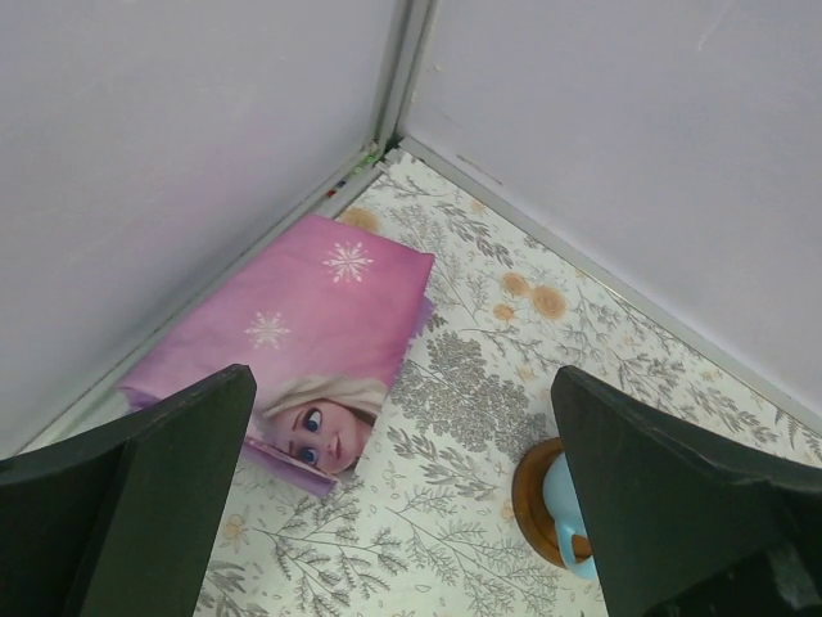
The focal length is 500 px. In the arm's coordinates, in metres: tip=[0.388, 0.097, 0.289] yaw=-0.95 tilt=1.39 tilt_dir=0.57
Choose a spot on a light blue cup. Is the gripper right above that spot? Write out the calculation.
Light blue cup: pixel (558, 485)
Going straight down, the gripper lands at: (319, 508)
Error right in the image ≈ 0.181 m
Error up in the image ≈ 0.016 m
Image right, in the arm's axes = (cos(yaw), sin(yaw)) = (cos(-0.95), sin(-0.95)) = (0.582, -0.813)
Image up, in the arm's axes = (-sin(yaw), cos(yaw)) = (0.813, 0.582)
Move = error right × image right + error up × image up = 0.181 × (0.582, -0.813) + 0.016 × (0.813, 0.582) = (0.118, -0.138) m
New position = tip + move = (0.388, 0.097) + (0.118, -0.138) = (0.506, -0.041) m
Length of the move = √(0.118² + (-0.138)²) = 0.182 m
Lined up (within 0.02 m)? 0.182 ≥ 0.02, so no
